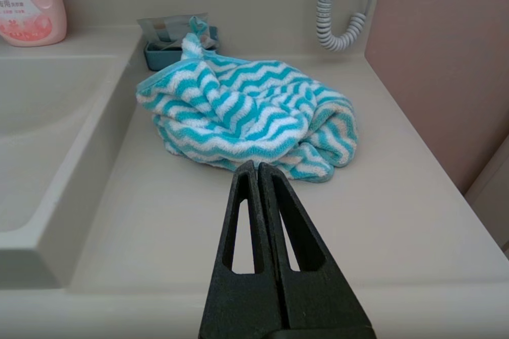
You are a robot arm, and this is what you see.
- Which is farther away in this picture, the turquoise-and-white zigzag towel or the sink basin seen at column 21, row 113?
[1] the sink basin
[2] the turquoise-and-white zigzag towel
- 1
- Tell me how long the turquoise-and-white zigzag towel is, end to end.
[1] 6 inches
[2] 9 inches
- 2
